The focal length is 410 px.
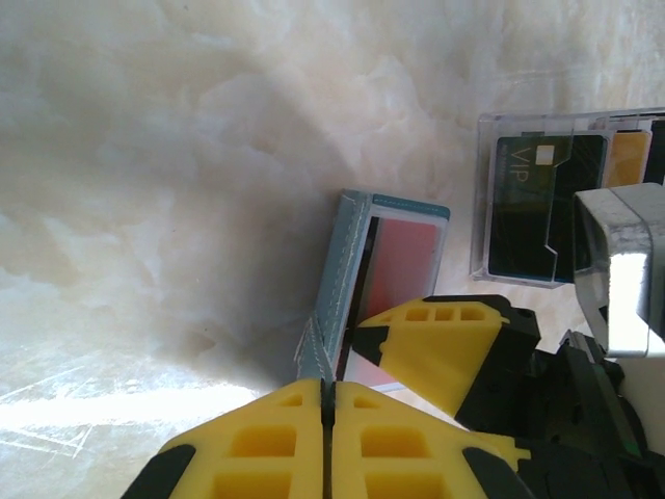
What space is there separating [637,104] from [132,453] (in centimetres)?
51.8

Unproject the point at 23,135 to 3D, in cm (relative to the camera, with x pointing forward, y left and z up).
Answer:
(11.0, 8.2, 3.2)

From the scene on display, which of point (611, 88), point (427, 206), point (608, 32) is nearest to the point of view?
point (427, 206)

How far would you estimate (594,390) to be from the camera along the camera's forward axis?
13.5cm

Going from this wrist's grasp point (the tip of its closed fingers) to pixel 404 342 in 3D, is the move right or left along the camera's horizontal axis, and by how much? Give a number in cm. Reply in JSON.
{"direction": "right", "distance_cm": 3.4}

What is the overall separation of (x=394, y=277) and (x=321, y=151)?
70mm

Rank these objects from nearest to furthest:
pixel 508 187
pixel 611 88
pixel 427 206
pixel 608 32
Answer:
1. pixel 427 206
2. pixel 508 187
3. pixel 608 32
4. pixel 611 88

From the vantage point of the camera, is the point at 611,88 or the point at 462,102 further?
the point at 611,88

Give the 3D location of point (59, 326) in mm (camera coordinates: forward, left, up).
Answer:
(125, 82, -23)

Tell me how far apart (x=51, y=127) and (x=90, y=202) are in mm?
23

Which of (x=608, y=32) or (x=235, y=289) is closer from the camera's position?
(x=235, y=289)

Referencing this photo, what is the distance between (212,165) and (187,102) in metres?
0.022

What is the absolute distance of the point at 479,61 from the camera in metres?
0.230

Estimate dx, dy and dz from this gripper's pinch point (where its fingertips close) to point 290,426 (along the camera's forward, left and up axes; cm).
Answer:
(-2.4, 0.7, 0.5)

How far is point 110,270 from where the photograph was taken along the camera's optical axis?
131 mm

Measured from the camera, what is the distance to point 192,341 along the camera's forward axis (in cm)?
15.5

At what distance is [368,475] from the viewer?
0.057 metres

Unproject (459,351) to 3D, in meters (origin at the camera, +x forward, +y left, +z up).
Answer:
(0.173, -0.057, -0.042)

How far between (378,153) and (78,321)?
14.2 cm

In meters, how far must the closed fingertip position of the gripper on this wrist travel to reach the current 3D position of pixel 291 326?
0.092

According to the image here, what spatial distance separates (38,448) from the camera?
0.129 metres

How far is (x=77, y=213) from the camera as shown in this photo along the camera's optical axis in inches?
4.79

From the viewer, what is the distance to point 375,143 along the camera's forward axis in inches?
7.59

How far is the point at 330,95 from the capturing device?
0.560 feet

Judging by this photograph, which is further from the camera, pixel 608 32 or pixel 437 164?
pixel 608 32

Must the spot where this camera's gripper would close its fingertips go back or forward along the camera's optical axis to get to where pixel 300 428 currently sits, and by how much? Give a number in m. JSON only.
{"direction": "back", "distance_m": 0.025}

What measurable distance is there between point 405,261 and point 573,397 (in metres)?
0.090
